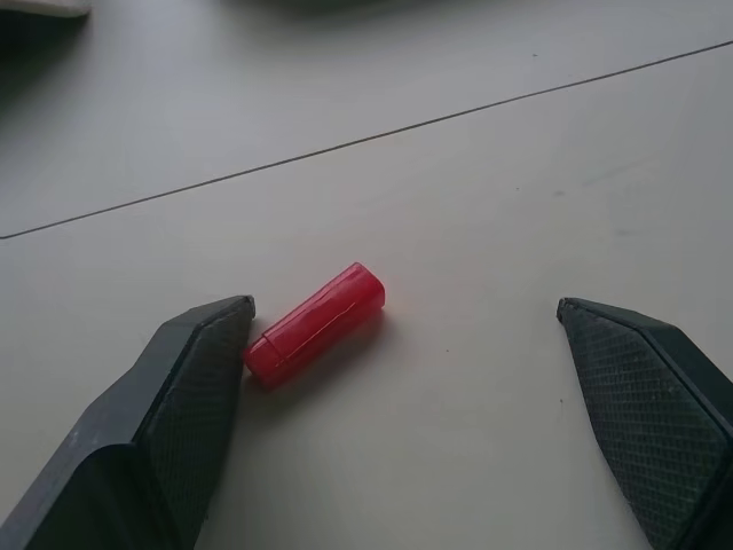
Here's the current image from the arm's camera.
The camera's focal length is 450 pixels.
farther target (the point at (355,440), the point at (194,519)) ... the point at (355,440)
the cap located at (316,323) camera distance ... 9.2 cm
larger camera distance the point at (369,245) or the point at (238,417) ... the point at (369,245)
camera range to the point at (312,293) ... 10.8 cm
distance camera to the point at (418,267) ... 11.1 cm
